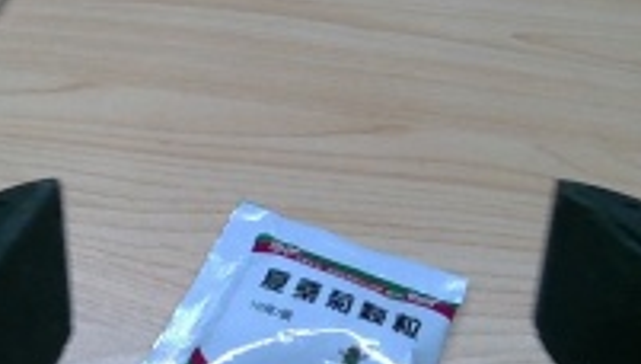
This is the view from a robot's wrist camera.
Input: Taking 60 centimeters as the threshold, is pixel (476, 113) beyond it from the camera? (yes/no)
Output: no
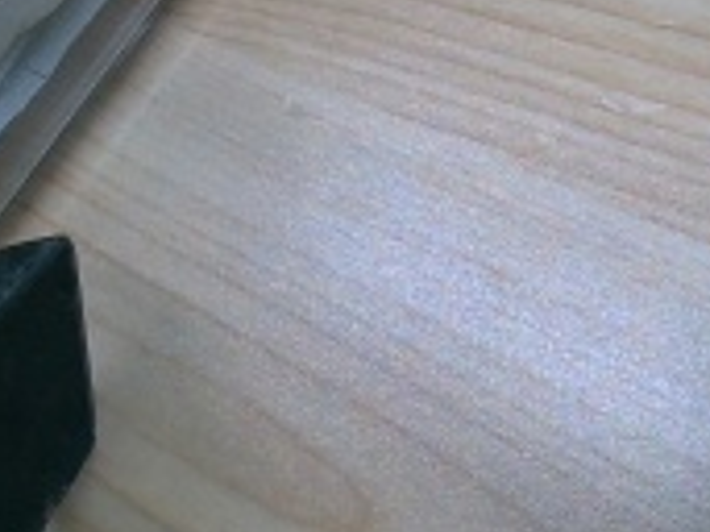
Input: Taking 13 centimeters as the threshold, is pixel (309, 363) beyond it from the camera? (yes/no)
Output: no
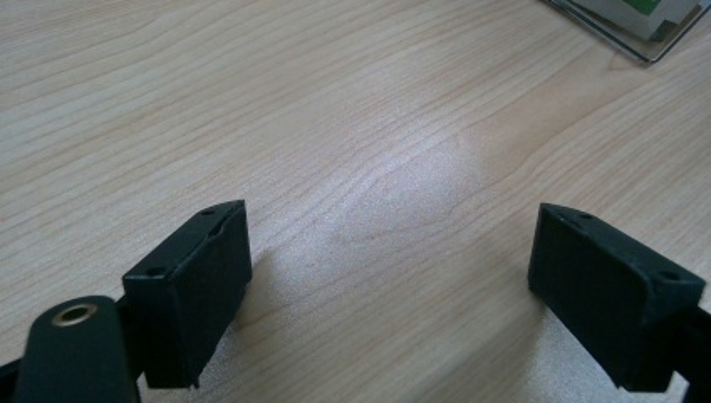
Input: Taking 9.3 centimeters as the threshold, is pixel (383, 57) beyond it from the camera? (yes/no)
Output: yes
